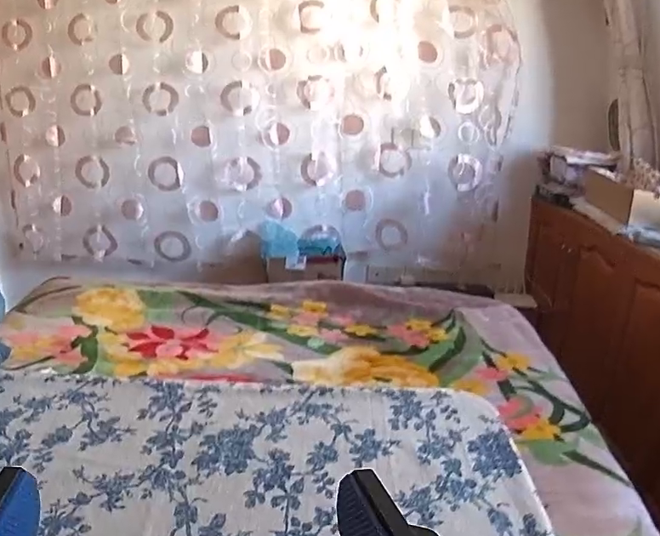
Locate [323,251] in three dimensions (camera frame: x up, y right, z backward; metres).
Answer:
(0.066, -0.024, -2.114)

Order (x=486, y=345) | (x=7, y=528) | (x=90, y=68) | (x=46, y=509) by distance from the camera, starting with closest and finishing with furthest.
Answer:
(x=7, y=528) < (x=46, y=509) < (x=486, y=345) < (x=90, y=68)

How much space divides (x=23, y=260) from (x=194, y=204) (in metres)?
0.871

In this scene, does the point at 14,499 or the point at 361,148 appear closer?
the point at 14,499

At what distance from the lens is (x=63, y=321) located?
1.215 m

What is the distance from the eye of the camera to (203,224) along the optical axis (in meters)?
2.179

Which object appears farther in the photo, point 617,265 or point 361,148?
point 361,148

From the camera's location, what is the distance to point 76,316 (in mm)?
1253

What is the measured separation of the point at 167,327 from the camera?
128.3 cm

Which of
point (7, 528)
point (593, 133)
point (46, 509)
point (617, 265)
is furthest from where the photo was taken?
point (593, 133)

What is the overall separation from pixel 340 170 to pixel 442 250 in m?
0.549

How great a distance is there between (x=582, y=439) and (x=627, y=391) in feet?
2.380

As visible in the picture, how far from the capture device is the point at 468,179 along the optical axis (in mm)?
2183

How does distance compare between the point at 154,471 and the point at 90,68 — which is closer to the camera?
the point at 154,471

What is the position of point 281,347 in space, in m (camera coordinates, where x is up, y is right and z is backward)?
(-0.185, -0.113, -1.215)

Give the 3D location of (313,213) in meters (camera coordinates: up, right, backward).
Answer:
(0.226, -0.065, -2.214)

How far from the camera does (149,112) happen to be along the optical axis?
6.655 feet

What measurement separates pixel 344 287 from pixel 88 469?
3.952 ft

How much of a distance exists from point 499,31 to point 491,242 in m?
0.921

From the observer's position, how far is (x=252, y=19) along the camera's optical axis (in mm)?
1969

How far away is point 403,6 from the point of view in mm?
1988

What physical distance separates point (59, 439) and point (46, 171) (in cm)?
202.2

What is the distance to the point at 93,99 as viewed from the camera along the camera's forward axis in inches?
78.25
